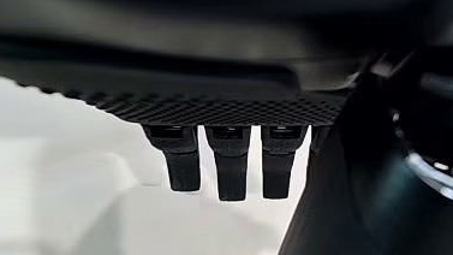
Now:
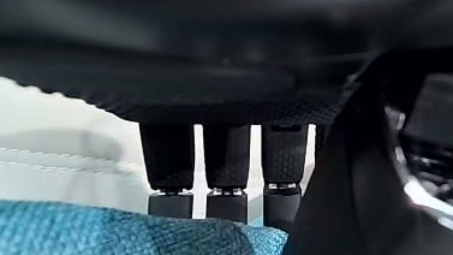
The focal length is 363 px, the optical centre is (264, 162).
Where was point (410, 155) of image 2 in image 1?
moved
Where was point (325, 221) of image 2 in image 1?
on the gripper
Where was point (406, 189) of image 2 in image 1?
moved
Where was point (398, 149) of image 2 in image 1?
moved
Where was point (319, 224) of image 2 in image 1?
on the gripper
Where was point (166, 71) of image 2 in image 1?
on the gripper
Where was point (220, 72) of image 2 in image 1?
on the gripper
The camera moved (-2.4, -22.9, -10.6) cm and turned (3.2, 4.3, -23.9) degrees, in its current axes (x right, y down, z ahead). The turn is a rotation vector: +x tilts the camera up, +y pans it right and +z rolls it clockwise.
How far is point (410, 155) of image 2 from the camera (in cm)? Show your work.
Match in image 1: it moved, so can't triangulate
Depth ~ 6.2 cm
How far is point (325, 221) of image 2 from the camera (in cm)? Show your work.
Match in image 1: it moves with the camera, so can't triangulate
Depth ~ 6.5 cm
